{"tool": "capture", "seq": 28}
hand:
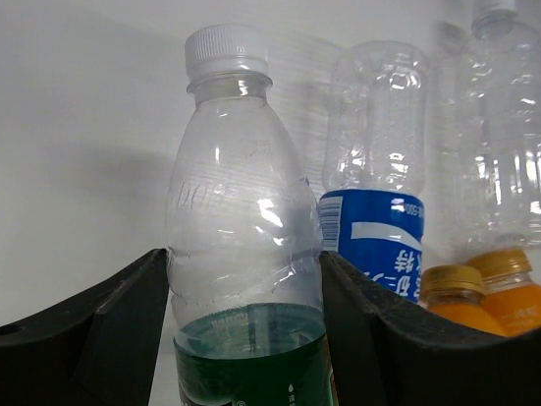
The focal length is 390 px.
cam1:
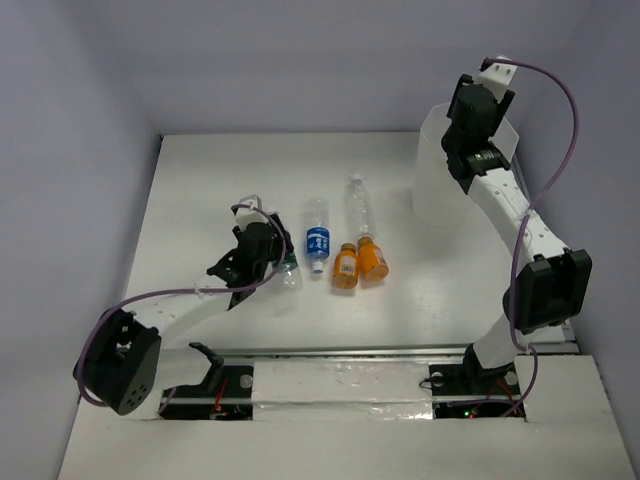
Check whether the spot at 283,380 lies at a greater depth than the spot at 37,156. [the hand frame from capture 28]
No.
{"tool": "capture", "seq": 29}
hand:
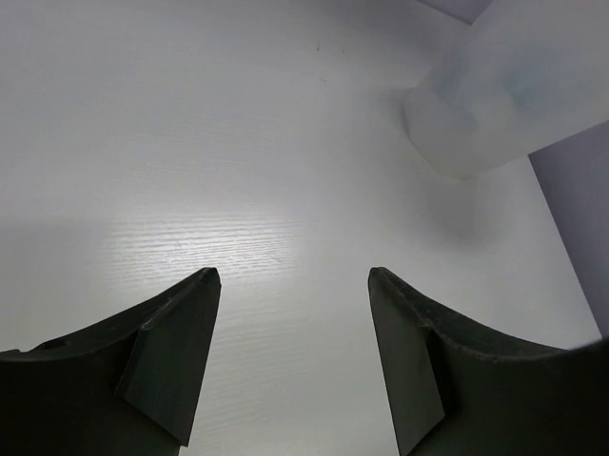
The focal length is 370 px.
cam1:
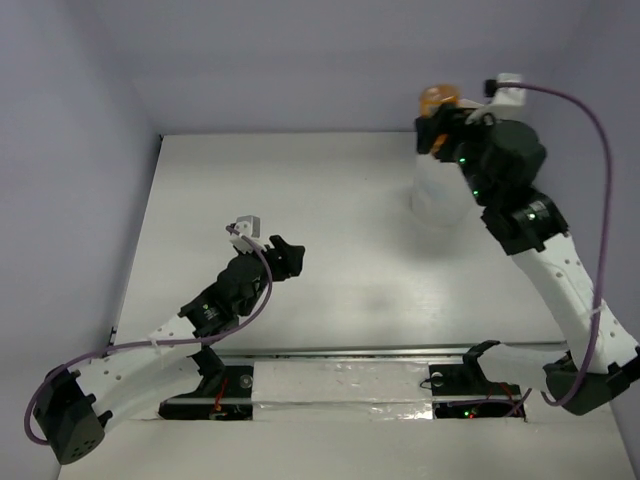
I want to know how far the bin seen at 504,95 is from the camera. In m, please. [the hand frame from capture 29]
Depth: 0.399m.
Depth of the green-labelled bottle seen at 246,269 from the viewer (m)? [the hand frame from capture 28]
Depth: 0.125m.
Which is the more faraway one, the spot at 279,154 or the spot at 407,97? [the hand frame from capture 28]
Farther: the spot at 407,97
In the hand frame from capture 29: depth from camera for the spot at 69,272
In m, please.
0.256m.
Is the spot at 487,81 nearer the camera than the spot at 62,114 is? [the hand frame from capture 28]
No.
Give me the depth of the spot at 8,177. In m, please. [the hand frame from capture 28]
The spot at 8,177 sits about 0.201m away.
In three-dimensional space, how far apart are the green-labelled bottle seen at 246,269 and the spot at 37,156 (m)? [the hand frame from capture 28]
They're about 0.154m apart.
